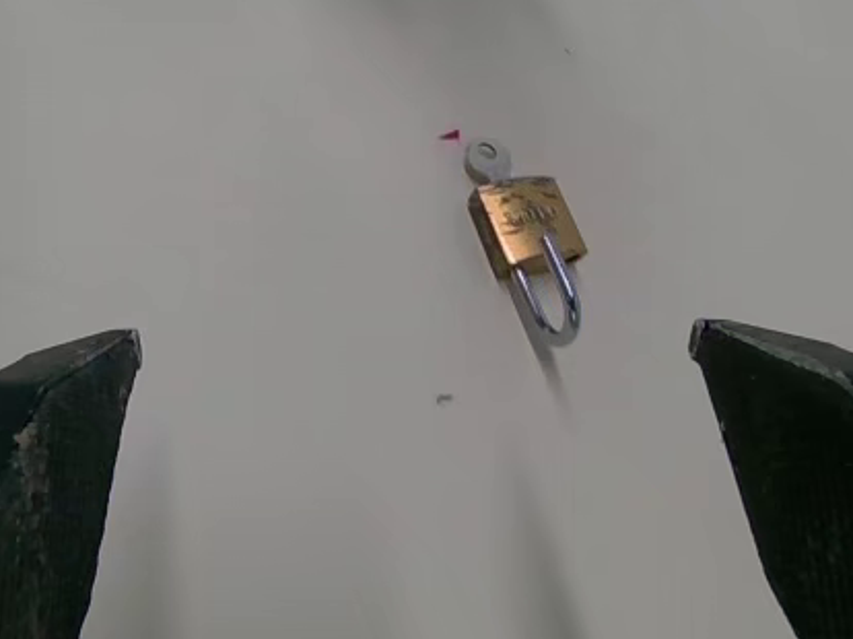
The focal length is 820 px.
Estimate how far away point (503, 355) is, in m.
0.199
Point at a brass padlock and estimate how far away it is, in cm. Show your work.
Pixel: (522, 217)
Edges: (487, 256), (574, 220)
Span in the image = √((574 - 487)² + (256 - 220)²) = 94 px
True span ≈ 2.5 cm
Distance = focal length · true span / span in the image = 820 · 2.5 / 94 = 21.8 cm
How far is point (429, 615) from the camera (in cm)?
16.7
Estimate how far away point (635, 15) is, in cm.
26.9
